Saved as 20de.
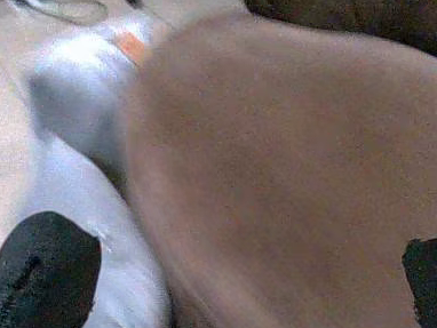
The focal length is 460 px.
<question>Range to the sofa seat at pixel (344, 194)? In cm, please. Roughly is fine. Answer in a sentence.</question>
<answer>The camera is 39 centimeters from the sofa seat at pixel (344, 194).</answer>
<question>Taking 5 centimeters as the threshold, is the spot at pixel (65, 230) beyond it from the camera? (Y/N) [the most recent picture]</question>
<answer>Y</answer>
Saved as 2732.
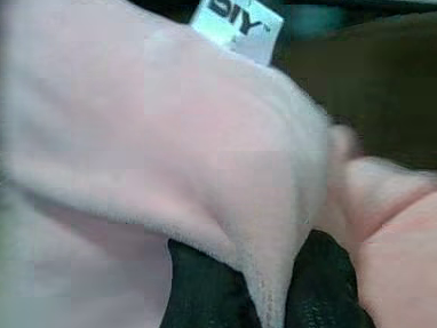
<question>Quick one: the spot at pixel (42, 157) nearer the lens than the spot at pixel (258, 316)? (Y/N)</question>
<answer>N</answer>
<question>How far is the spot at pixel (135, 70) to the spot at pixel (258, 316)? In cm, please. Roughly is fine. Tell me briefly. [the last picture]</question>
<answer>Looks like 7 centimeters.</answer>
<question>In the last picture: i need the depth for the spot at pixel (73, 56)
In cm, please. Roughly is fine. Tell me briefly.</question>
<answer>Approximately 12 centimeters.</answer>
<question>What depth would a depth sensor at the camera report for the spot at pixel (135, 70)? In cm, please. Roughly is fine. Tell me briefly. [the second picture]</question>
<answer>11 centimeters or so.</answer>
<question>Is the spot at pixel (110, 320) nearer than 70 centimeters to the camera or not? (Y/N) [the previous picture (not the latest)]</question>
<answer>Y</answer>
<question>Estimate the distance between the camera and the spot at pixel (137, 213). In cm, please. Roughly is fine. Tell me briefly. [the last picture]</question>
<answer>9 centimeters or so.</answer>
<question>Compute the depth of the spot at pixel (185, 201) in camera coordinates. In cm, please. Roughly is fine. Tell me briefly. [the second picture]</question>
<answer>About 8 centimeters from the camera.</answer>
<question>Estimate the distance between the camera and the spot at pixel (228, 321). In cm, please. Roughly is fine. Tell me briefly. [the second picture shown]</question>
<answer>6 centimeters or so.</answer>
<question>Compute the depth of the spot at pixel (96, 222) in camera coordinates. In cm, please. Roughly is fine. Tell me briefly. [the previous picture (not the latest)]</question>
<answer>Roughly 41 centimeters.</answer>
